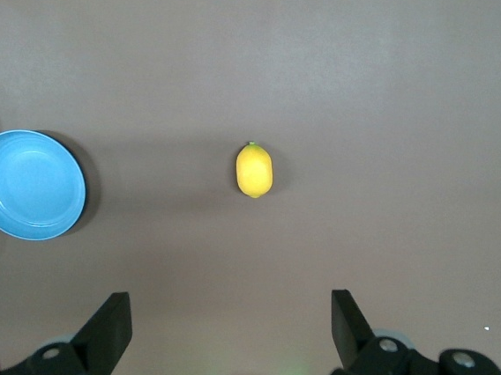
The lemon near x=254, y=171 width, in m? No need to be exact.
around 0.06 m

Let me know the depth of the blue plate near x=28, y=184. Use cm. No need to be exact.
around 60 cm

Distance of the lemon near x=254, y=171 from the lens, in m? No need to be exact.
around 0.54 m

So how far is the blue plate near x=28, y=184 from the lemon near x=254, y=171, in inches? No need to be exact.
around 16 in

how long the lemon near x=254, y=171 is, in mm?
around 92 mm

